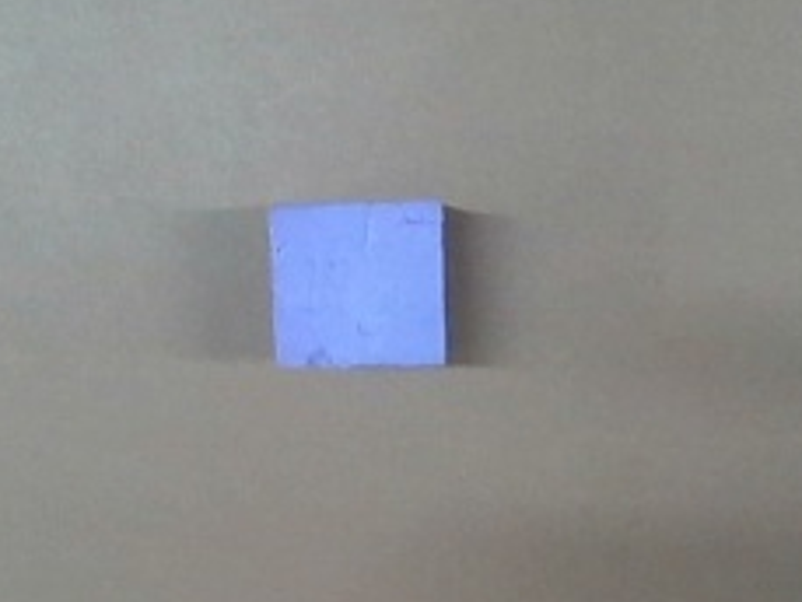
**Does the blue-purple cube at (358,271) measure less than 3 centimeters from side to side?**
no

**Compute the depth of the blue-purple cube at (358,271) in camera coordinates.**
~19.2 inches

